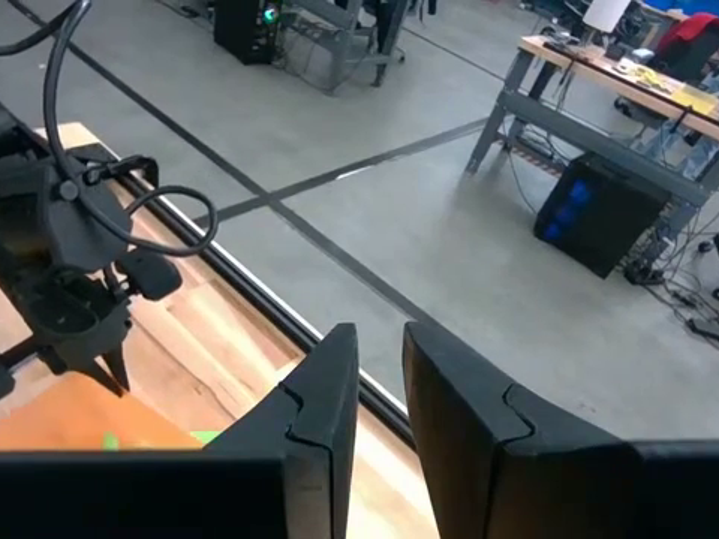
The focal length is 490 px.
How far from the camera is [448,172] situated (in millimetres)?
3057

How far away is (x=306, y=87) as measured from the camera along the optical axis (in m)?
3.44

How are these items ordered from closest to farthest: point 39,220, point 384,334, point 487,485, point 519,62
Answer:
point 487,485 < point 39,220 < point 384,334 < point 519,62

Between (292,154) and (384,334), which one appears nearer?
(384,334)

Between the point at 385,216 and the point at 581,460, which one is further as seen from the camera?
the point at 385,216

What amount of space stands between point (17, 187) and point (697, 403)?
2.50 meters

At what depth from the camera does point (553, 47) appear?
103.24 inches

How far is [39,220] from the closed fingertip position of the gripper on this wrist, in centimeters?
29.2

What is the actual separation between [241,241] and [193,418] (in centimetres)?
162.1

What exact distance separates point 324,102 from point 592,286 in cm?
203.5

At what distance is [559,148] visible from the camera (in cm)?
304.3

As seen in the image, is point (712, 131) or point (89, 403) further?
point (712, 131)

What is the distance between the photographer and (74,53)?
2940 mm

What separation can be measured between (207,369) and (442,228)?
6.972ft

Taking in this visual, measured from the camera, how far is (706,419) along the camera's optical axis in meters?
2.04

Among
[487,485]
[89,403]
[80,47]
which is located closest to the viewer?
[487,485]

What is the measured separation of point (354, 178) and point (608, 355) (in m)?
1.52

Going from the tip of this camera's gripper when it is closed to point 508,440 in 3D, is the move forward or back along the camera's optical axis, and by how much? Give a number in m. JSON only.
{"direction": "back", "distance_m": 0.046}

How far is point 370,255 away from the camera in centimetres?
226.6

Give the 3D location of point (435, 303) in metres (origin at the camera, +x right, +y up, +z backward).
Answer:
(0.325, -0.145, -2.150)

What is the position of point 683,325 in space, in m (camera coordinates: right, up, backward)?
(1.611, -0.278, -2.486)

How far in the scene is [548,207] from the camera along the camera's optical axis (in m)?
2.66

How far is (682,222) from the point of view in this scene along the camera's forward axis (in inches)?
96.54

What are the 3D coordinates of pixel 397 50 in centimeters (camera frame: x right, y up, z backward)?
(33.5, 194.7, -436.0)

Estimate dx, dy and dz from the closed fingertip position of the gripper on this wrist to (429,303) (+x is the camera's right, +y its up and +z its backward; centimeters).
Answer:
(29.1, -12.6, -203.0)

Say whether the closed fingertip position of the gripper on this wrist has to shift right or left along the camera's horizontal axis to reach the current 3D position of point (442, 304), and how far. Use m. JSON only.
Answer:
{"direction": "right", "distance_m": 0.352}

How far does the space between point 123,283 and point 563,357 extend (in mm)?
2036
